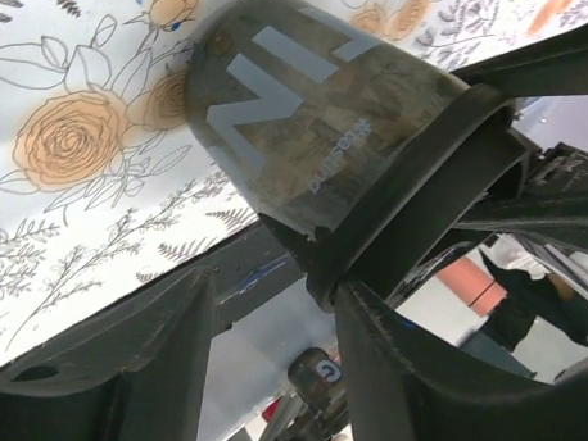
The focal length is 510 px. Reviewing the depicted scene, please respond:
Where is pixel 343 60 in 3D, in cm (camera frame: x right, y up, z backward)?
(1.4, 4.6, -14.5)

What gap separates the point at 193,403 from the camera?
0.12 metres

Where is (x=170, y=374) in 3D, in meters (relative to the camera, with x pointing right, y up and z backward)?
(-0.023, -0.029, -0.094)

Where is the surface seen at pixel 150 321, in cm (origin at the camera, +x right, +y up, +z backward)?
(-2.9, -2.0, -10.1)

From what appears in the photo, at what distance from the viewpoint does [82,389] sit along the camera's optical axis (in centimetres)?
6.0

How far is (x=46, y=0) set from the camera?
0.13 metres

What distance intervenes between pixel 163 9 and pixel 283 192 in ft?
0.23

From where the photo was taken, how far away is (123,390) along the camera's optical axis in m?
0.07

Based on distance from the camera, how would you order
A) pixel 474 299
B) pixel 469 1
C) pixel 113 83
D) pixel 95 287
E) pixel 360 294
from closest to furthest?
pixel 360 294, pixel 113 83, pixel 95 287, pixel 469 1, pixel 474 299

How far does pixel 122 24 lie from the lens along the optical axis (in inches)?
5.95

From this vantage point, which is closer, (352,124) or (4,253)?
(352,124)

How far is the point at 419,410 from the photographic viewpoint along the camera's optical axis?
6.5 cm

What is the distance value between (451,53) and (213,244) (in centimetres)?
20.4

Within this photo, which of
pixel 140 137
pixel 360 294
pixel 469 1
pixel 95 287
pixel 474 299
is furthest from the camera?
pixel 474 299

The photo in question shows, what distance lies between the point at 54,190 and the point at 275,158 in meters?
0.09

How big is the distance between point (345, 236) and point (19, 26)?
10.2 centimetres

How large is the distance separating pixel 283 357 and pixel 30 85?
540 mm

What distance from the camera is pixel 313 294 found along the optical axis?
14.2 cm

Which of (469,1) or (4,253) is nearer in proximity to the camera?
(4,253)

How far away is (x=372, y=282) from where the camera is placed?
13.5 centimetres

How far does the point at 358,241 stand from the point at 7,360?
0.19 metres

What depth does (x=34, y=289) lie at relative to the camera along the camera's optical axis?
8.07 inches

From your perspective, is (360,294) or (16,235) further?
(16,235)
